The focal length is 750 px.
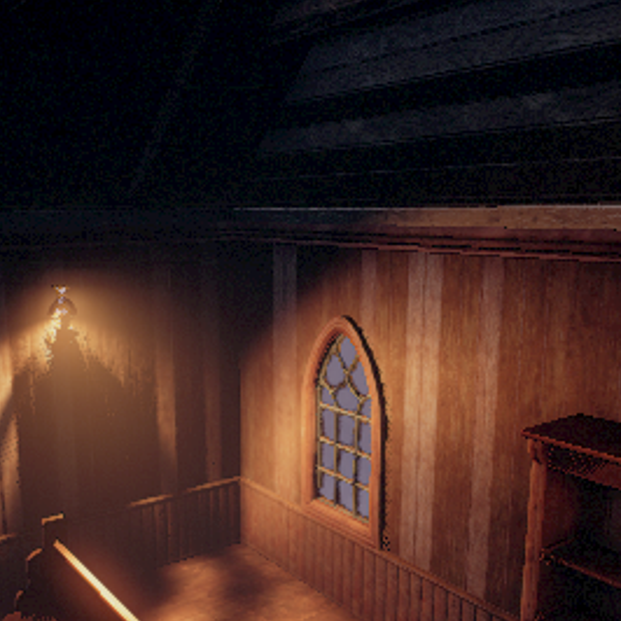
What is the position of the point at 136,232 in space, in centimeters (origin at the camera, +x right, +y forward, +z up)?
(-185, 782, 81)

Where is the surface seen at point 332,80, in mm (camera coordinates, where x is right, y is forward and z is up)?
(184, 7305, 2151)

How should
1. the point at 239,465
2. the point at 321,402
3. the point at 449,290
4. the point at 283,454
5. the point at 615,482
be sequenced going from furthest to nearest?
the point at 239,465, the point at 283,454, the point at 321,402, the point at 449,290, the point at 615,482

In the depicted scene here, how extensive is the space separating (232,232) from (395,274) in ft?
8.29

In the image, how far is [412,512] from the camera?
22.5 feet

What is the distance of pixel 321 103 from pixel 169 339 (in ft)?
9.79

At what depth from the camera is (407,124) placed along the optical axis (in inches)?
260

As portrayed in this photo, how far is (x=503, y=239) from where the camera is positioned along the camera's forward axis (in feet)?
19.0

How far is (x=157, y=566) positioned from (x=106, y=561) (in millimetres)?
678

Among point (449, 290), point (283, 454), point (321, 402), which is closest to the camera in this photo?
point (449, 290)

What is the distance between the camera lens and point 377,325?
23.1 feet

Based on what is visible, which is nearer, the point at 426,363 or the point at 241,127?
the point at 426,363

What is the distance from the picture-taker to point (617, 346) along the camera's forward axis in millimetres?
5228

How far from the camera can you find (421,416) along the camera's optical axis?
668 cm

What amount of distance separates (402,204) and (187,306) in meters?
2.97

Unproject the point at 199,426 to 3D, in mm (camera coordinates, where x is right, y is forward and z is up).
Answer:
(-1324, 8667, -1379)

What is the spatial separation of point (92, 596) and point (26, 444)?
81.6 inches

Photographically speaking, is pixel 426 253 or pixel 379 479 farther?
pixel 379 479

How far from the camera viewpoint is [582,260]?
5289mm

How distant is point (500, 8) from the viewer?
582 centimetres

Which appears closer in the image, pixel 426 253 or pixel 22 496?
pixel 426 253

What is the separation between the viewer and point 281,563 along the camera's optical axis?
8.52 m

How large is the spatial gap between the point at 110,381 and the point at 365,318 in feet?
9.36
